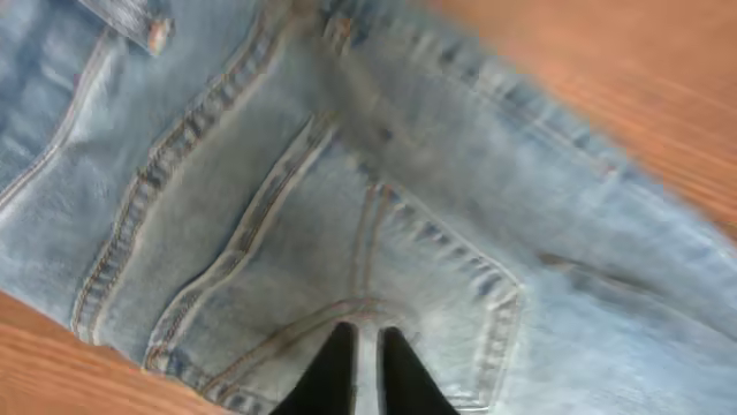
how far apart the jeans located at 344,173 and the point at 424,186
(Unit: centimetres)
4.3 centimeters

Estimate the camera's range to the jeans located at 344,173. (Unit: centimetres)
19.9 centimeters

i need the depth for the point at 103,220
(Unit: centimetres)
20.5 centimeters

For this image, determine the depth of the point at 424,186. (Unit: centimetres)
20.0 centimeters

